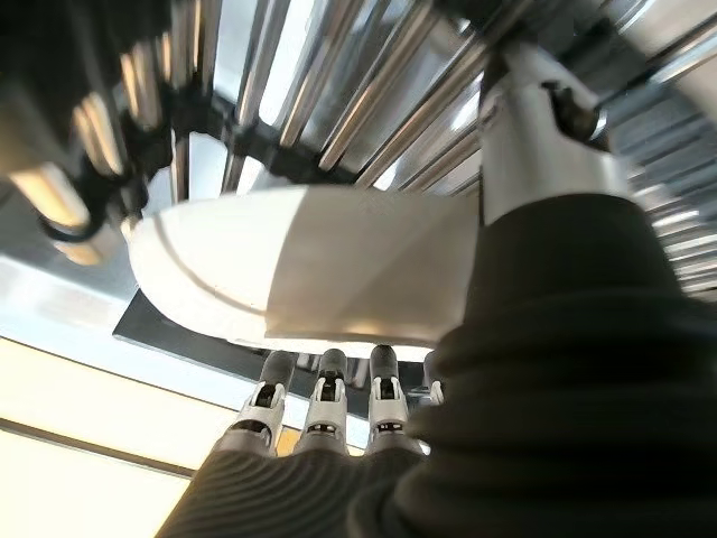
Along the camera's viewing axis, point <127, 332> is 7.7 inches out.
